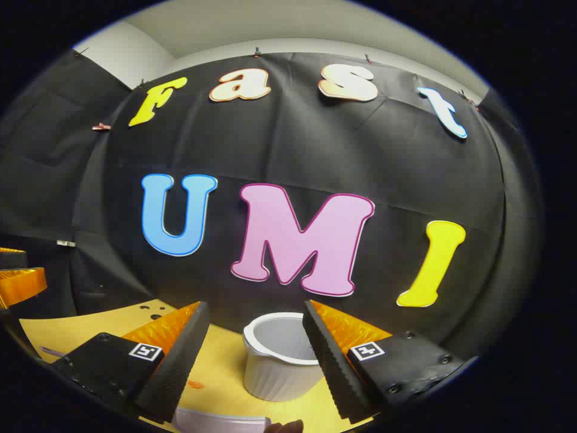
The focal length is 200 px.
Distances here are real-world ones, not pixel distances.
The distance from the spot at 386,202 to the spot at 324,348 is 0.397m.
Seen from the camera, the spot at 386,257 lies at a depth of 0.406m.
The depth of the spot at 145,150 is 0.514m.
Measured from the camera, the spot at 380,142 is 0.401m away.
The distance from the camera to the spot at 272,263 is 0.454m.
Along the camera's viewing axis, the spot at 386,202 is 0.403m out.
